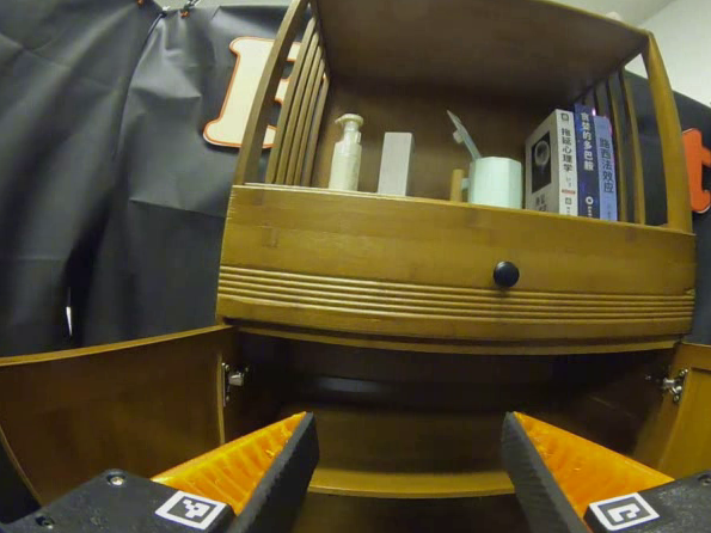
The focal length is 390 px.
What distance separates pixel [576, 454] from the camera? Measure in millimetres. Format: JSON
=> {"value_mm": 98}
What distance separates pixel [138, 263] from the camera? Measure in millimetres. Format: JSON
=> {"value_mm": 722}
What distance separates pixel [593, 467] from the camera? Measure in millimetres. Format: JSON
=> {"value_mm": 87}
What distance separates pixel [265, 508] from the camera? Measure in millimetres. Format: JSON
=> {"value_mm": 85}
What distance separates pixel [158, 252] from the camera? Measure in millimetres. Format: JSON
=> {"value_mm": 719}
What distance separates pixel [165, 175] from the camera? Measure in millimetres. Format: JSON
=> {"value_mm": 714}
